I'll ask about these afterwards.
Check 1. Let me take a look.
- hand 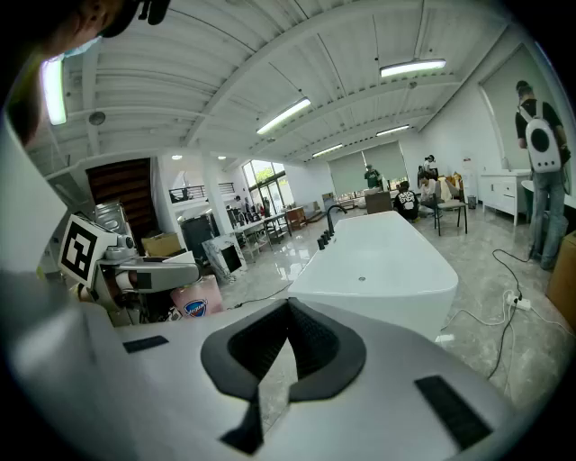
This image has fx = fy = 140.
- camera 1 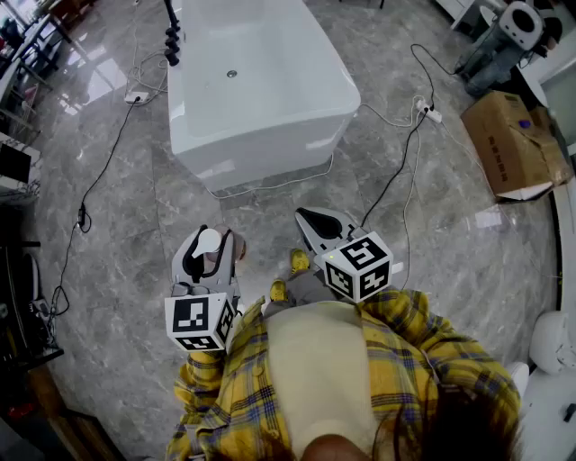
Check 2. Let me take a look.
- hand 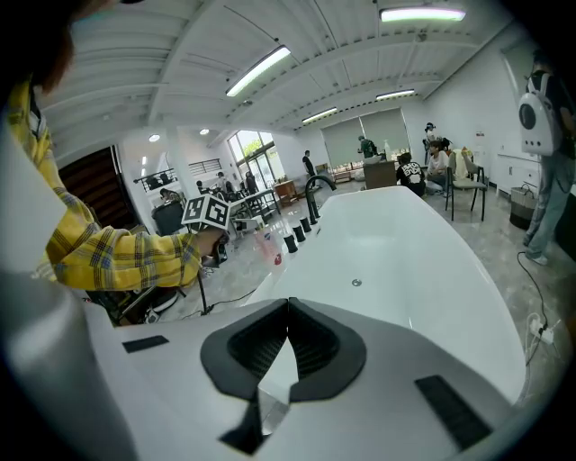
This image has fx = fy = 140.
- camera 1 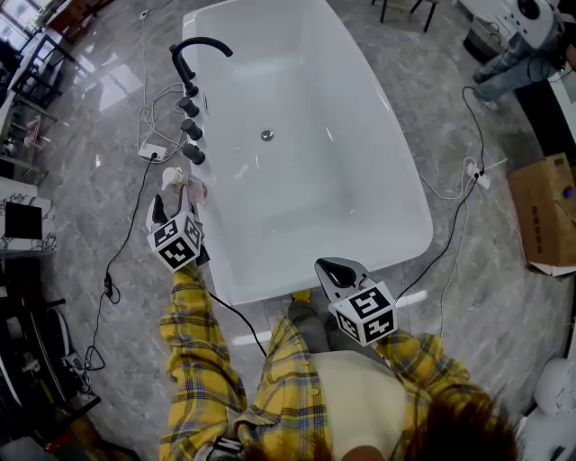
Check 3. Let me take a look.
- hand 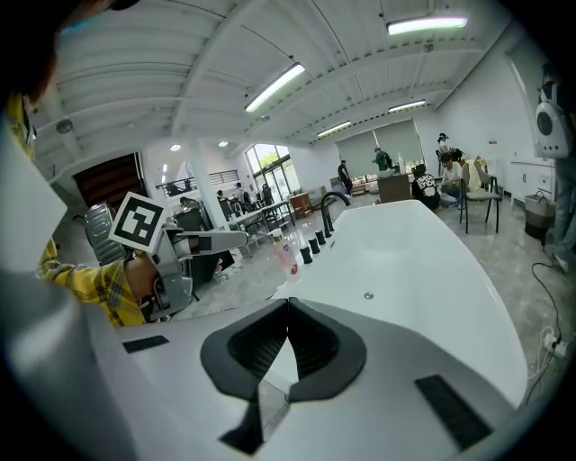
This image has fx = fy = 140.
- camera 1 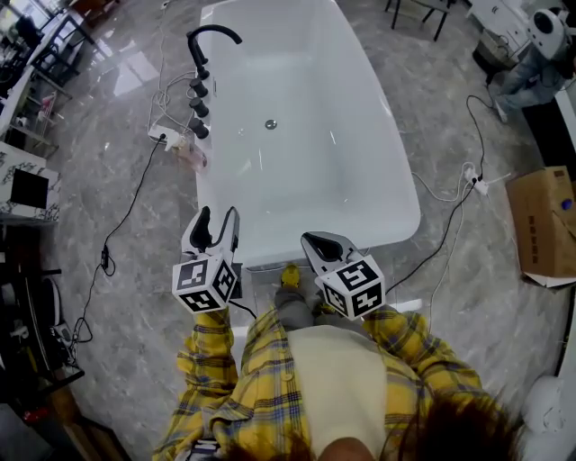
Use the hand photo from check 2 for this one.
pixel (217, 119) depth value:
2.4 m
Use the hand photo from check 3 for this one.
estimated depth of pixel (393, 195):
1.7 m
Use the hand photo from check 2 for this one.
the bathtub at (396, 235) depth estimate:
1.0 m
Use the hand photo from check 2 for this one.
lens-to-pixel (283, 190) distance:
4.2 m
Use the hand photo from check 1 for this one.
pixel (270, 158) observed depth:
4.3 m
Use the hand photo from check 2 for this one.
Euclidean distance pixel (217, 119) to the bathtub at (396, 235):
4.0 m
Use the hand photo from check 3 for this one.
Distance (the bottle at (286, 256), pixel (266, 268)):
1.5 m
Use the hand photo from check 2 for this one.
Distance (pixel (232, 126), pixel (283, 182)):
2.2 m
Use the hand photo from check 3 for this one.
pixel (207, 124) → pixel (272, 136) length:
2.2 m
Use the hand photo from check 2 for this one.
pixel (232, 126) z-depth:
2.8 m
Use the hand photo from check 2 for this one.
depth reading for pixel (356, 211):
1.2 m
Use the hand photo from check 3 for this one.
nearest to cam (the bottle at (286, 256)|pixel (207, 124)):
The bottle at (286, 256)
